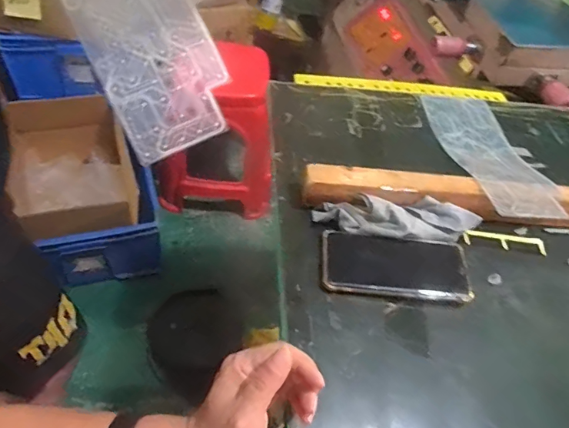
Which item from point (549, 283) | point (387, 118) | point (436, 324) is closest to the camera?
point (436, 324)

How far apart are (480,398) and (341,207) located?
24.0 centimetres

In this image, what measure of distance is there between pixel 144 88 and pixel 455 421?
0.434m

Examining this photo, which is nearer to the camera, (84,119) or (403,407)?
(403,407)

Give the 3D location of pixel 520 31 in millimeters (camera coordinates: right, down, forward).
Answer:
(568, -437, 1088)

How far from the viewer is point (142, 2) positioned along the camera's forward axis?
0.451 metres

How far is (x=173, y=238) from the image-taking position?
4.551 ft

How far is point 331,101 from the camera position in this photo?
68.7cm

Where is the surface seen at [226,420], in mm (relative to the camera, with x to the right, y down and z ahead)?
(-41, 145, 319)

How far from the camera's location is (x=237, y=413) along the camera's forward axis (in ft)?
1.034

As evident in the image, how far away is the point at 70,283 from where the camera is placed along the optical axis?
3.880ft

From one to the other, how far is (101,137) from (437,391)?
1.363 metres

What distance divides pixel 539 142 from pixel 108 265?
1067 mm

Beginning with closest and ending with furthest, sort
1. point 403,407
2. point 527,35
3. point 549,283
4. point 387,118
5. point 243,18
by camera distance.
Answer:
point 403,407 < point 549,283 < point 387,118 < point 527,35 < point 243,18

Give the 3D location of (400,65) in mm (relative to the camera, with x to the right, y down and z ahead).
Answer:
(287, -365, 1116)

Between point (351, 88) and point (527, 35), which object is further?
point (527, 35)

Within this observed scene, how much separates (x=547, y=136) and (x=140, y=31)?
24.59 inches

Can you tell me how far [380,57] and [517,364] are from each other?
916 mm

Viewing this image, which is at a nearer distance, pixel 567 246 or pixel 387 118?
pixel 567 246

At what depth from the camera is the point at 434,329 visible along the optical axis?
47.4 centimetres

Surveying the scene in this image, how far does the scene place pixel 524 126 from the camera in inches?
28.40

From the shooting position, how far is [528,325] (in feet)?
1.640

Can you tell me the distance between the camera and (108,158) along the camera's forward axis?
1.458 meters
